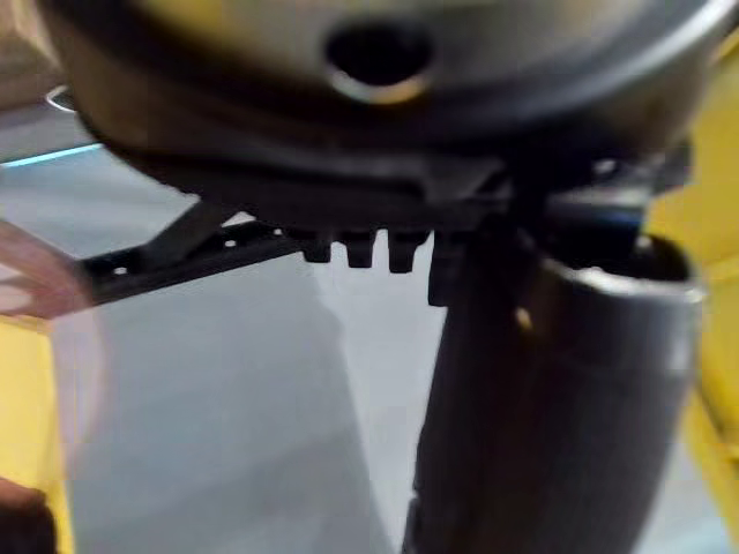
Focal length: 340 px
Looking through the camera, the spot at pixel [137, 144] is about 2.5 inches away.
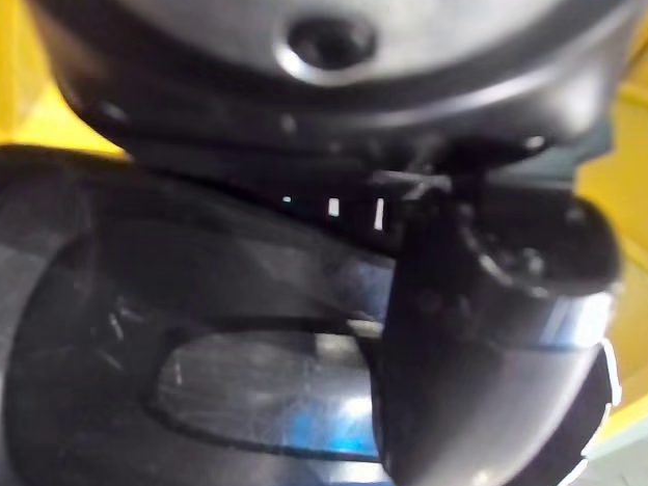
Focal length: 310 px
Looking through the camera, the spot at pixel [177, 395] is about 2.8 inches away.
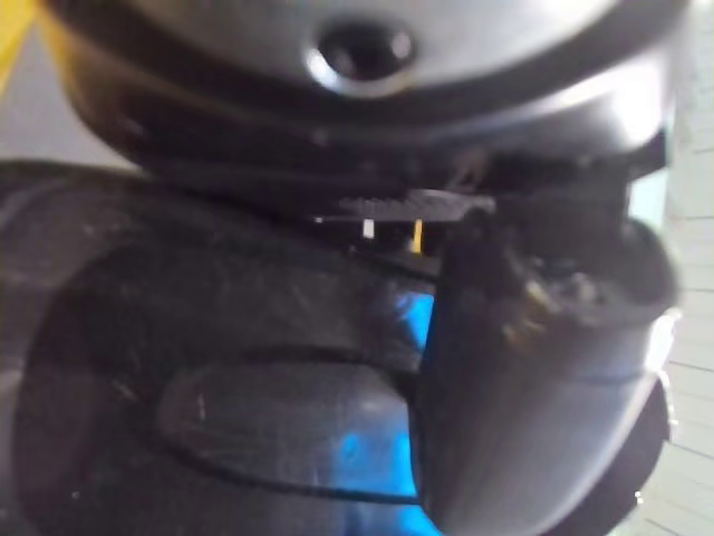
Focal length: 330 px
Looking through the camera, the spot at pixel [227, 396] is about 3.1 inches away.
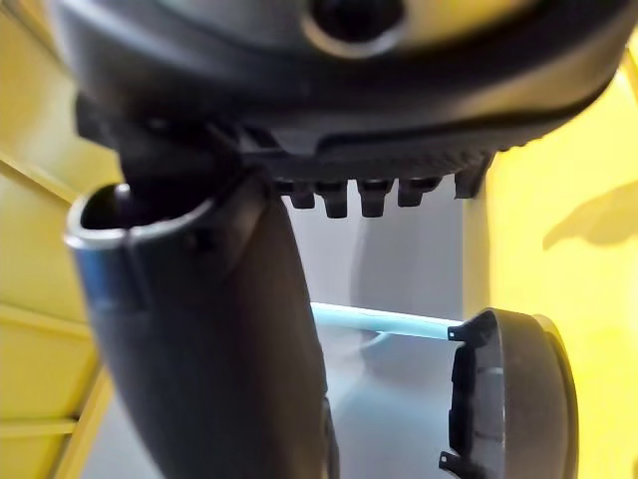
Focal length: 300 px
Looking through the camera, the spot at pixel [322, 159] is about 2.6 inches away.
